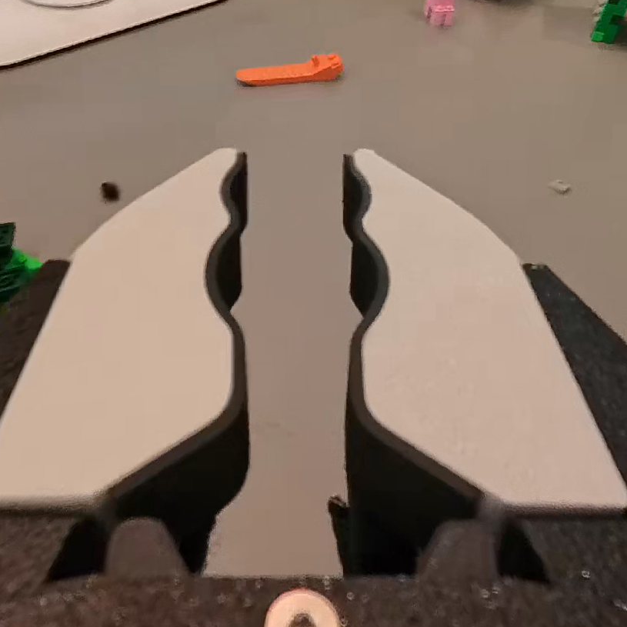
Seen from the camera, the point at (428, 59) lies at a depth of 43.6 centimeters.
Seen from the camera, the point at (110, 235) lies at a depth of 9.8 centimeters.
Seen from the camera, the point at (191, 45) lies at a depth of 42.0 centimeters.
Seen from the camera, the point at (275, 186) lies at a depth of 33.6 centimeters.
Seen from the camera, the point at (278, 616) lies at a depth of 5.7 centimeters.
Seen from the camera, the point at (603, 88) lies at a depth of 43.2 centimeters.
Measured point to point, the point at (110, 235) and the point at (278, 616) are 6.4 centimeters apart.
In the real scene, the point at (603, 88) and the point at (428, 59) are separated by 12.7 centimeters, point to point.
